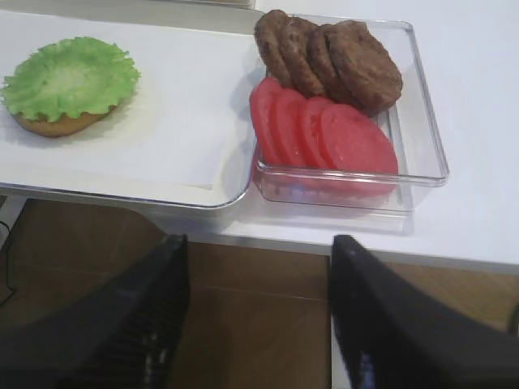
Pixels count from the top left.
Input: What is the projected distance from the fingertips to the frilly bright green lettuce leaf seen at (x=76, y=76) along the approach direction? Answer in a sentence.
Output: The remaining forward travel before the fingers are even with the frilly bright green lettuce leaf seen at (x=76, y=76) is 10.5in.
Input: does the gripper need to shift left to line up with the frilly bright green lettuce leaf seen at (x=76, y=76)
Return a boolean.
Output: true
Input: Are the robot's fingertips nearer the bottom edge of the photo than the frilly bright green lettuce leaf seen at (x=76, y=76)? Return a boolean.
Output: True.
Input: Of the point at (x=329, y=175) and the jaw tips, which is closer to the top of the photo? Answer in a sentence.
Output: The point at (x=329, y=175) is closer to the top edge than the jaw tips.
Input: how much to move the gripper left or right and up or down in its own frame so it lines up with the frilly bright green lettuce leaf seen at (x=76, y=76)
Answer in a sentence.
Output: The alignment correction needed for the frilly bright green lettuce leaf seen at (x=76, y=76) in the gripper's own frame is 6.5in left and 1.0in up.
